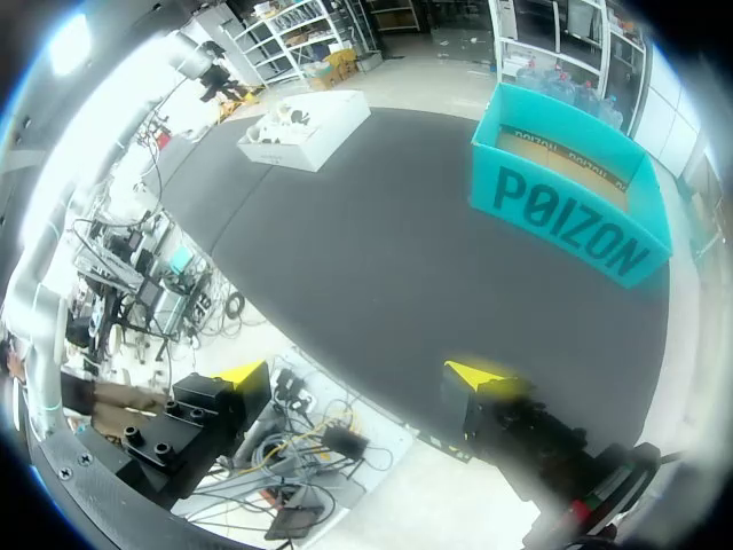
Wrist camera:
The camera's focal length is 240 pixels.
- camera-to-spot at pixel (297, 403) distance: 100.7 cm
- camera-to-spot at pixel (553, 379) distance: 26.8 cm
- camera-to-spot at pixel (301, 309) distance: 46.5 cm
